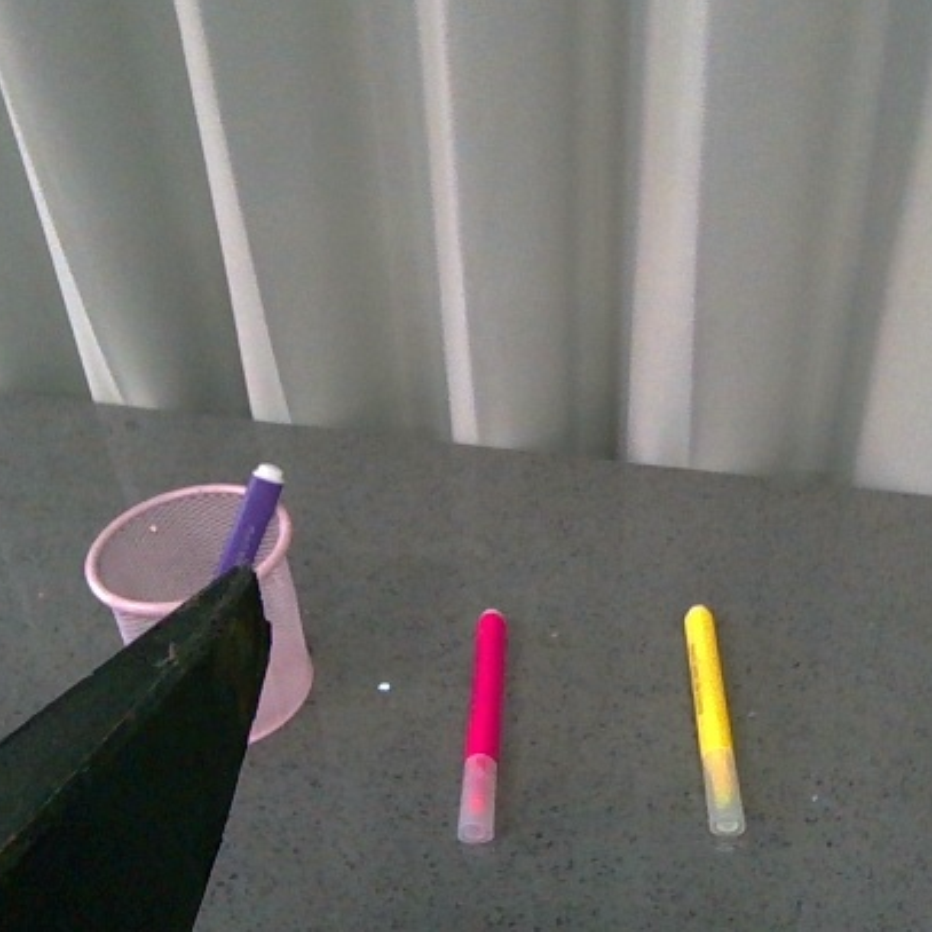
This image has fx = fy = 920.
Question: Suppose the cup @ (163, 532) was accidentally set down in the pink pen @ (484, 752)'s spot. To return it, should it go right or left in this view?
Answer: left

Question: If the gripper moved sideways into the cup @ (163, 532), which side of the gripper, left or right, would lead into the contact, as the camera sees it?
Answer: left

